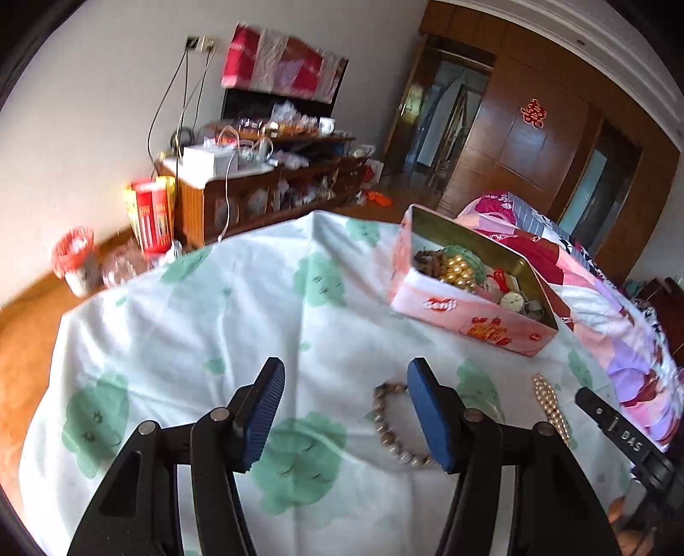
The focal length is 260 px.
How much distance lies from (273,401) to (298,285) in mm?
134

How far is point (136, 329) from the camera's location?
0.14m

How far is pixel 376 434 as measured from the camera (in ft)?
0.48

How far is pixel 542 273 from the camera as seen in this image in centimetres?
64.6

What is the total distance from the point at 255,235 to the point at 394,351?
176 mm

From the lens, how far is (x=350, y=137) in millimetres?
1514

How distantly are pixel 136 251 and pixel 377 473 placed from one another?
4.273 feet

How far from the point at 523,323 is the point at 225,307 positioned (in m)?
0.27

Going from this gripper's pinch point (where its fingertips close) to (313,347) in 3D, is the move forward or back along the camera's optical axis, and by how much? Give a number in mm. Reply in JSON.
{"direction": "forward", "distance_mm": 54}

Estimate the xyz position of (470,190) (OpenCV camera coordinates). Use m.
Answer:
(1.482, -1.225, 2.662)

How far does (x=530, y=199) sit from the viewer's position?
2278mm

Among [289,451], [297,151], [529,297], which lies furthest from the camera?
[297,151]

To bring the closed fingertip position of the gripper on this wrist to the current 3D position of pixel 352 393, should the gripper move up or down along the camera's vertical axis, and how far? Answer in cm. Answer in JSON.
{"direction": "down", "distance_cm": 3.0}

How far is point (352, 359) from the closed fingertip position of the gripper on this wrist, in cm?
5.7

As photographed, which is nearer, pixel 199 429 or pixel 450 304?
pixel 199 429

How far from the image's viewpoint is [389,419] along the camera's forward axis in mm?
159

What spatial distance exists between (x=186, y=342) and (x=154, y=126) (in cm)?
131.7

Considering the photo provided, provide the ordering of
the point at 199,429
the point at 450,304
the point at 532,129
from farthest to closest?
1. the point at 532,129
2. the point at 450,304
3. the point at 199,429

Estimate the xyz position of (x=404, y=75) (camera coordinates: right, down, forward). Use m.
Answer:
(0.690, -2.529, 2.178)

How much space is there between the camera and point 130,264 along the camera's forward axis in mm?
848

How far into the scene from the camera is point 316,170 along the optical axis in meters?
1.44

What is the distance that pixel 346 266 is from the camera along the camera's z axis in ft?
0.85

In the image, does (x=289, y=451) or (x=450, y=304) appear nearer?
(x=289, y=451)

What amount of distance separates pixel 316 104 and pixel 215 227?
1113 millimetres

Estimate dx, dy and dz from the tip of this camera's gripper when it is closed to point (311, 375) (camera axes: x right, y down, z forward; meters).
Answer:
(-0.021, 0.018, 0.037)

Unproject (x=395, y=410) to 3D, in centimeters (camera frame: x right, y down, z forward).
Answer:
(3.5, 7.8, 16.5)
